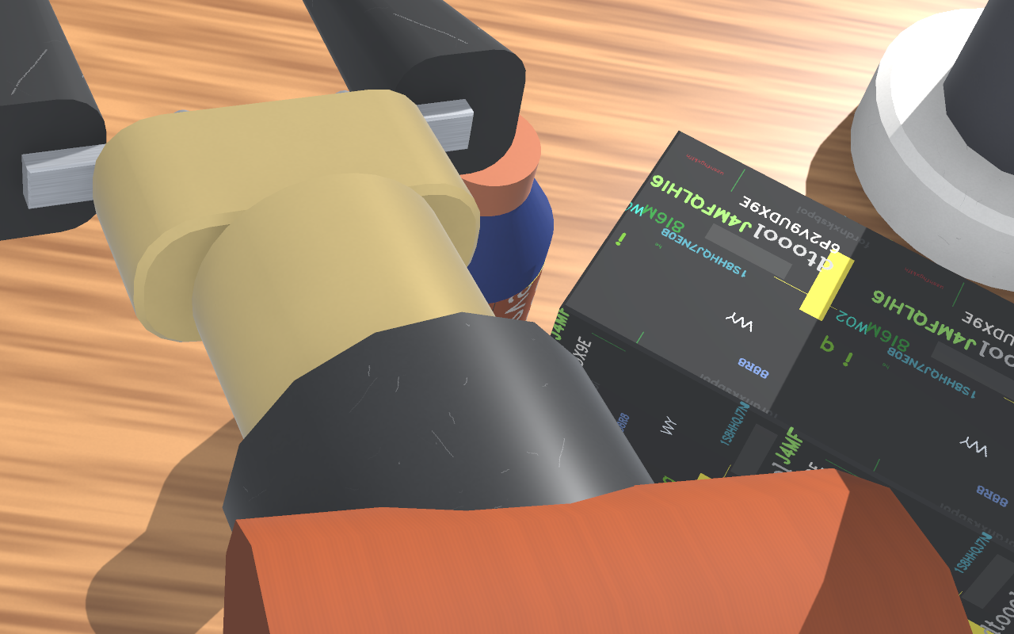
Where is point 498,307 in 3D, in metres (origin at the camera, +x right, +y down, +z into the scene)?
(-0.002, -0.003, 0.507)

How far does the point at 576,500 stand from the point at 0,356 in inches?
12.39

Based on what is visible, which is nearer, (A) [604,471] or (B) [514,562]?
(B) [514,562]

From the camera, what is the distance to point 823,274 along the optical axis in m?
0.42

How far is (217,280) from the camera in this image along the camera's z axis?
1.064 ft

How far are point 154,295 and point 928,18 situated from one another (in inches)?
15.61

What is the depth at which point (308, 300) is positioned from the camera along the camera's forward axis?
0.31m

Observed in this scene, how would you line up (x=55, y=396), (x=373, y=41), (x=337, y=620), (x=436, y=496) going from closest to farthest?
(x=337, y=620) → (x=436, y=496) → (x=373, y=41) → (x=55, y=396)

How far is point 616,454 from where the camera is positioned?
28.3 centimetres

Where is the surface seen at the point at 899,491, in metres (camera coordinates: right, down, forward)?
(0.085, 0.038, 0.386)

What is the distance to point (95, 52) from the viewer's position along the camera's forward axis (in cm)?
61.1

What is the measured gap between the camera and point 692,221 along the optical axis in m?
0.42

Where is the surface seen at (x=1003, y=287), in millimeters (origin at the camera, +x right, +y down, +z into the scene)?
(172, -10, 615)

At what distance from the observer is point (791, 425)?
1.278 feet

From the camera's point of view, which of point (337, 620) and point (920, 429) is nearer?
point (337, 620)

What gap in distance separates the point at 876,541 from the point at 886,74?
39.6cm

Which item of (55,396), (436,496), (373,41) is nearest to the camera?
(436,496)

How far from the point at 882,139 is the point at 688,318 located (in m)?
0.24

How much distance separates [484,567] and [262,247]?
0.10m

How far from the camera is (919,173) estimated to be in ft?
1.98

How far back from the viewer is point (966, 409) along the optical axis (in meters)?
0.40

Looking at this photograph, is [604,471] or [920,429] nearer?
[604,471]

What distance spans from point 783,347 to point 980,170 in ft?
0.76
